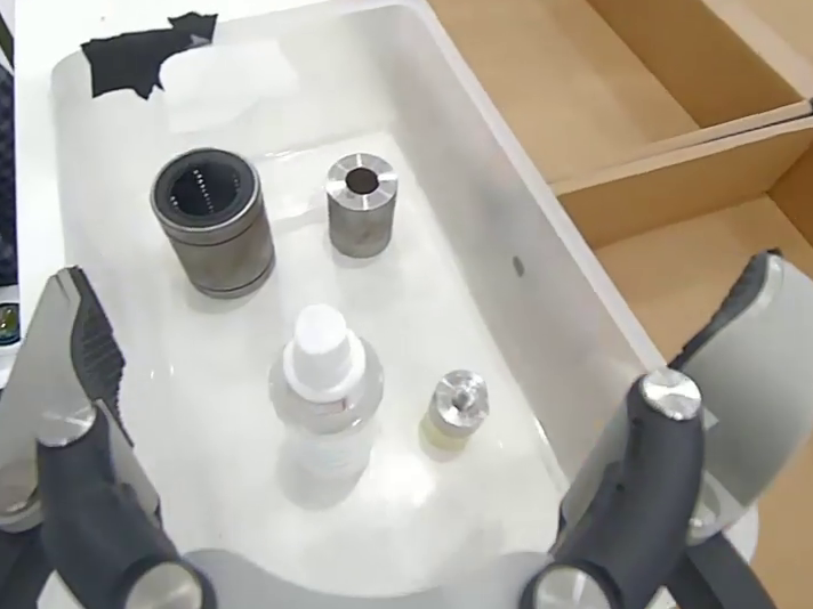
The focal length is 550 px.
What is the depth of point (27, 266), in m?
0.309
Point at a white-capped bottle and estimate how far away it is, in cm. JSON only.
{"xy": [323, 399], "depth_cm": 18.5}
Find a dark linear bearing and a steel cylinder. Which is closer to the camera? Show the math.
Dark linear bearing: pixel (214, 220), depth: about 25.0 cm
Steel cylinder: pixel (361, 205), depth: about 28.2 cm
Comparison: 25.0 < 28.2
Answer: dark linear bearing
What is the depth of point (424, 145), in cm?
33.8
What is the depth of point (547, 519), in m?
0.253
